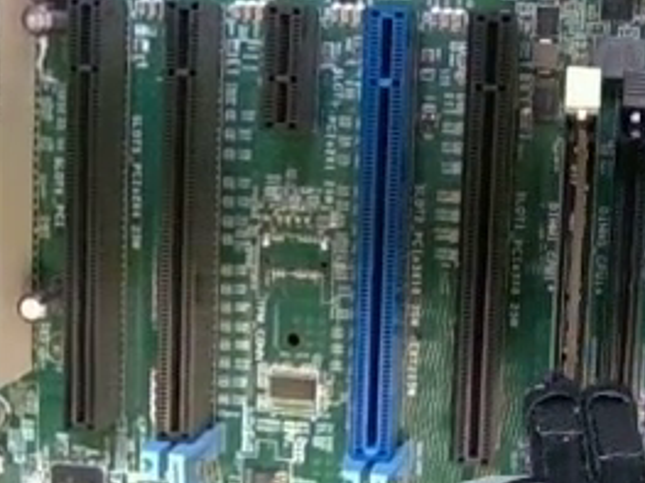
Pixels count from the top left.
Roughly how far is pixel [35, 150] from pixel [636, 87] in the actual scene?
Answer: 12.7 centimeters
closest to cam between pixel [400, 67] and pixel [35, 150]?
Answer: Pixel [400, 67]
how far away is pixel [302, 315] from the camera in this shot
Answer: 20.9 centimeters
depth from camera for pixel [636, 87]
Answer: 16.5 centimeters
